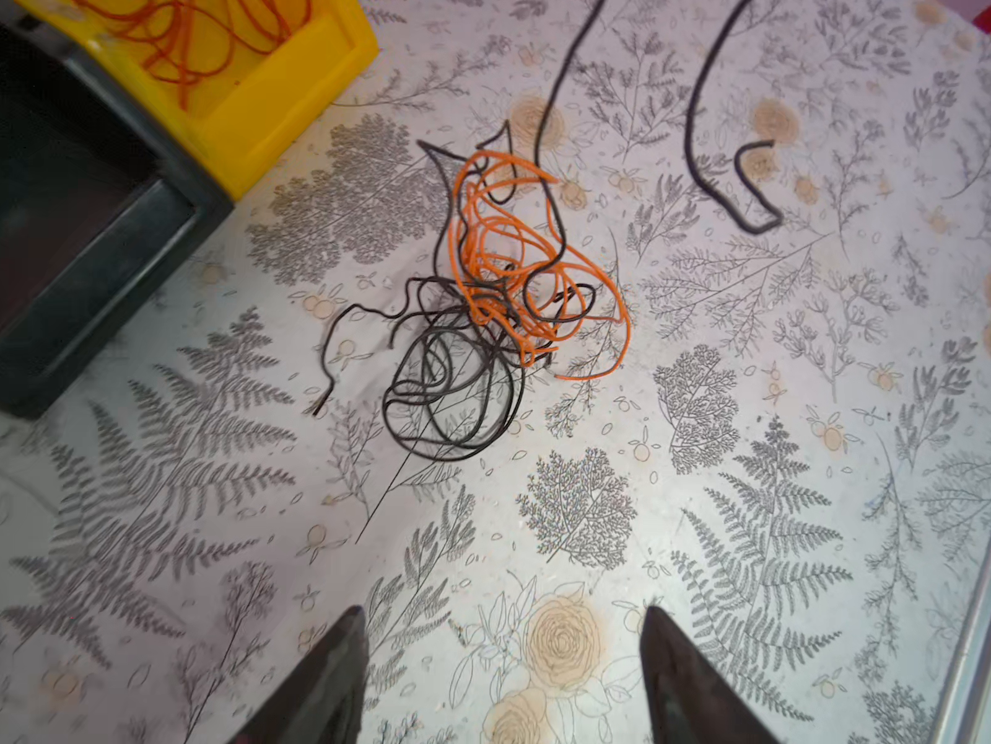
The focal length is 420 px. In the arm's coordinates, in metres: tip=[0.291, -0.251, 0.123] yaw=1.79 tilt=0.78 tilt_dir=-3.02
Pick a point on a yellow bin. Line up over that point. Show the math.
Yellow bin: pixel (249, 110)
Spot straight below the gripper: (478, 577)
Offset right in the image ≈ -0.115 m
Offset up in the image ≈ 0.200 m
Image right, in the arm's axes = (cos(yaw), sin(yaw)) = (cos(1.79), sin(1.79)) = (-0.217, 0.976)
Image up, in the arm's axes = (-sin(yaw), cos(yaw)) = (-0.976, -0.217)
Move = offset right × image right + offset up × image up = -0.115 × (-0.217, 0.976) + 0.200 × (-0.976, -0.217) = (-0.170, -0.156) m
Target = tip + move = (0.291, -0.251) + (-0.170, -0.156) = (0.121, -0.407) m
Distance to move = √((-0.170)² + (-0.156)²) = 0.231 m
Lined up to begin with (within 0.02 m)? 0.231 ≥ 0.02, so no
